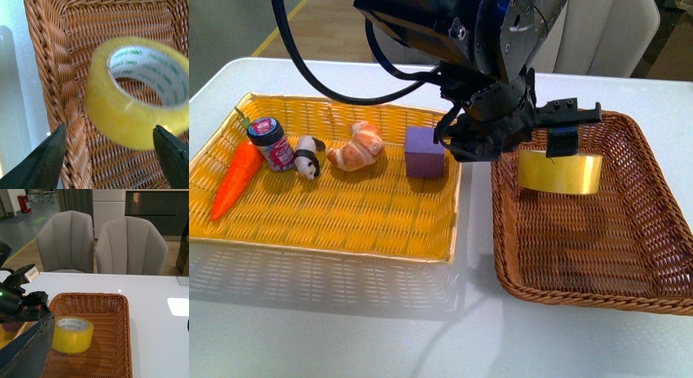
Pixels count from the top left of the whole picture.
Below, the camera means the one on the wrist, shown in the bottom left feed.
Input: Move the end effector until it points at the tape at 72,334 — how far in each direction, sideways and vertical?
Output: Left 8.3 centimetres; down 19.4 centimetres
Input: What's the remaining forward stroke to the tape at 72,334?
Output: 16.1 centimetres
